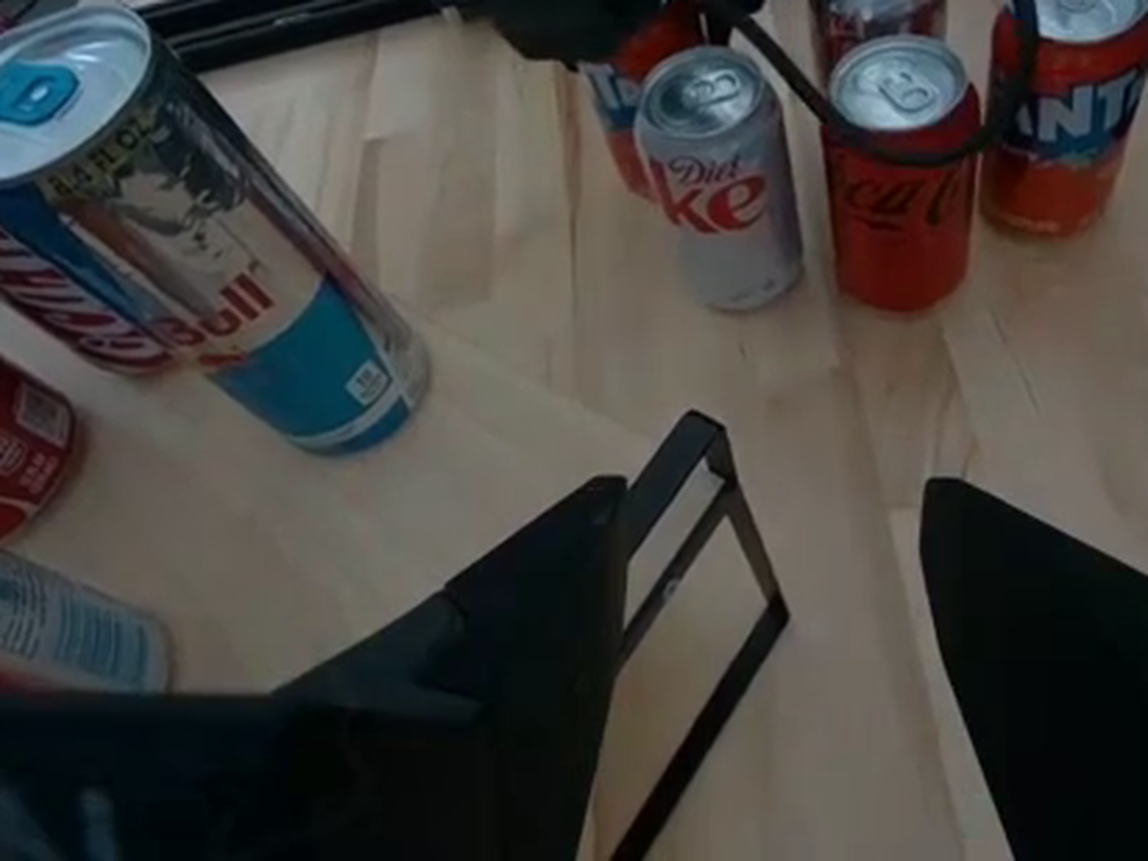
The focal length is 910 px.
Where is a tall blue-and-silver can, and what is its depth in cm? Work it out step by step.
Location: (179, 221)
Opposite edges: (123, 317), (260, 156)
Size in pixels = sqrt((260 - 123)**2 + (317 - 156)**2) = 211 px
Physical size ~ 5.0 cm
Depth = focal length * physical size / size in pixels = 910 * 5.0 / 211 = 21.6 cm
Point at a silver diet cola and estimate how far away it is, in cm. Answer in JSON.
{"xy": [723, 176], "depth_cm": 37.7}
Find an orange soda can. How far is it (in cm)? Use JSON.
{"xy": [1071, 96], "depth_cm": 36.9}
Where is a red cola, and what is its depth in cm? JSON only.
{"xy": [898, 174], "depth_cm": 36.1}
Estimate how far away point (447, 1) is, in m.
0.624
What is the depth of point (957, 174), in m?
0.369
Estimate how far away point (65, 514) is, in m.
0.293
